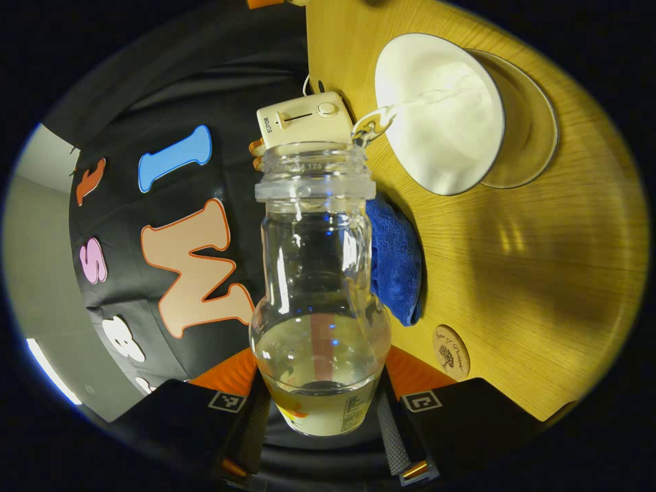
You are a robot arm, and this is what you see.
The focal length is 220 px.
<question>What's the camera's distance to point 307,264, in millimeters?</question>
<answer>Roughly 77 millimeters.</answer>
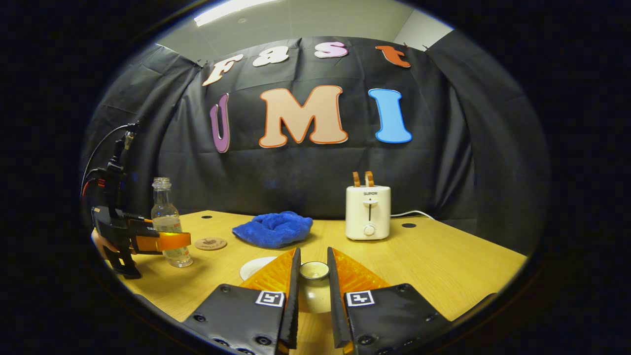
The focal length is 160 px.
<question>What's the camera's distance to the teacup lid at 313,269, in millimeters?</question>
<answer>Roughly 110 millimeters.</answer>
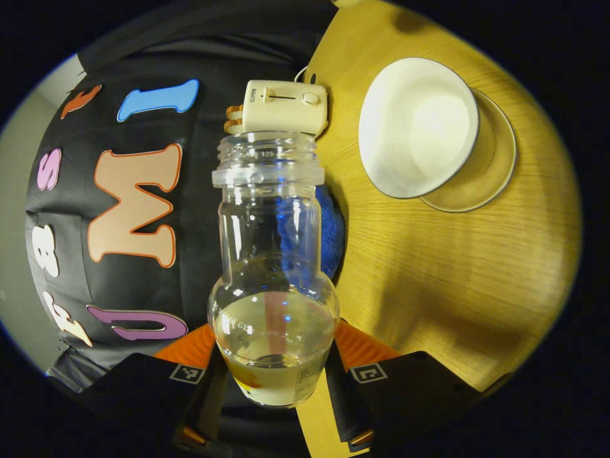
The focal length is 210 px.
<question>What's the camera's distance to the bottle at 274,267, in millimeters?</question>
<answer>Roughly 79 millimeters.</answer>
